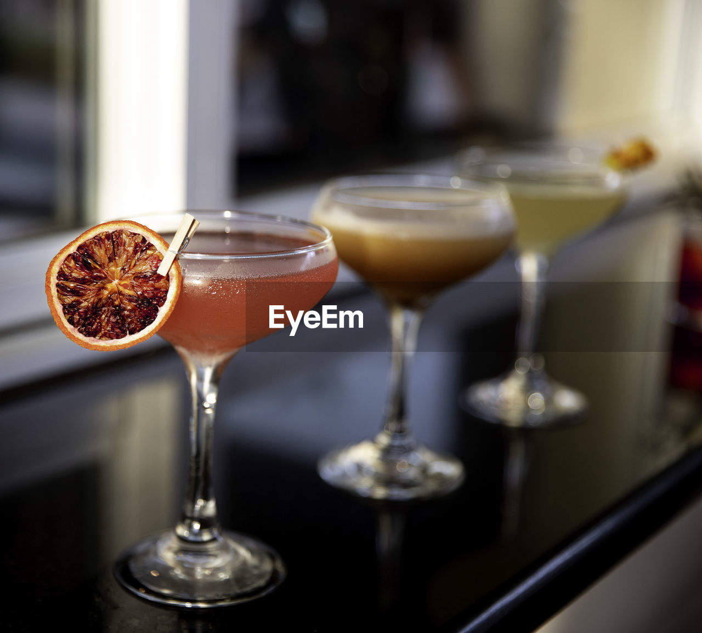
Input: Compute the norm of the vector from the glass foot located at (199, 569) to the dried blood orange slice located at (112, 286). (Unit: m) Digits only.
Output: 0.137
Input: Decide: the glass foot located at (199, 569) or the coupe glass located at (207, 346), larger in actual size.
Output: coupe glass
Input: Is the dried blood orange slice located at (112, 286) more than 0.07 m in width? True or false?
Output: False
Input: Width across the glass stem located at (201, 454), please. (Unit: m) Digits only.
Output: 0.009
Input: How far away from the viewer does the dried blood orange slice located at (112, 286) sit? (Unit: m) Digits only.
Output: 0.557
